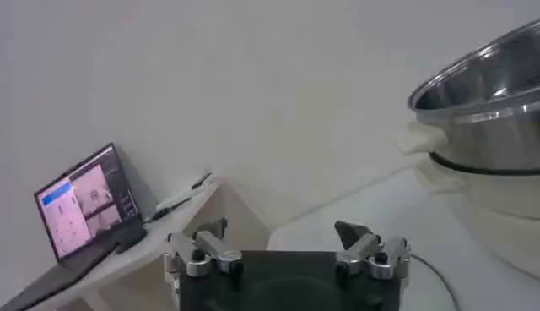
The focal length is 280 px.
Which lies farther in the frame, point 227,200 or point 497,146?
point 227,200

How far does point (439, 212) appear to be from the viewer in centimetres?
49.1

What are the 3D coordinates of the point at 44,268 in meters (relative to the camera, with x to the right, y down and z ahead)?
(-0.833, 0.418, 1.029)

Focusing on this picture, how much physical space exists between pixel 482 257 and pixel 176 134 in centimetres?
70.7

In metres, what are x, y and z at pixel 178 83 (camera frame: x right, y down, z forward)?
(-0.237, -0.192, 0.735)

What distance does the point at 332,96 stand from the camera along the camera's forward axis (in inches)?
26.56

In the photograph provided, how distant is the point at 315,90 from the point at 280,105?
0.09m

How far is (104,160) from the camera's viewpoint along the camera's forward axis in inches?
32.31

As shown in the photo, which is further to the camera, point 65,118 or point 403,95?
point 65,118

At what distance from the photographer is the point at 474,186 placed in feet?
0.99

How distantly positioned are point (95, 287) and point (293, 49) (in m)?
0.65

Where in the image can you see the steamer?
[489,93]

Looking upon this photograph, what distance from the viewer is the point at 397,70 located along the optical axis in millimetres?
628

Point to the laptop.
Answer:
(84, 203)

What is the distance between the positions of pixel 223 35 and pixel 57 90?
52.8 centimetres

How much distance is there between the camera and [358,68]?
64.3cm

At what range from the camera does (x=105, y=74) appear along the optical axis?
76.4 cm

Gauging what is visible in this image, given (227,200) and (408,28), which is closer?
(408,28)

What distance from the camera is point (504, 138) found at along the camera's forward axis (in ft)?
0.79
